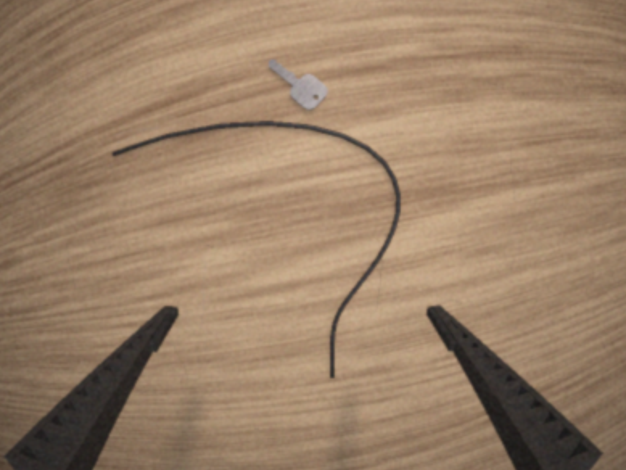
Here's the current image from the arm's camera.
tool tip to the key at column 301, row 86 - 16 centimetres
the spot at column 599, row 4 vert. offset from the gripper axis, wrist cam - 24 centimetres up
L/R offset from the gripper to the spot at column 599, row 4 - 31 centimetres right
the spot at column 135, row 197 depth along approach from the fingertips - 12 centimetres
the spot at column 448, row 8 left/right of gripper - right
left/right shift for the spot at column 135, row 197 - 13 centimetres left
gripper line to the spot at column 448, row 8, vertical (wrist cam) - 18 centimetres up
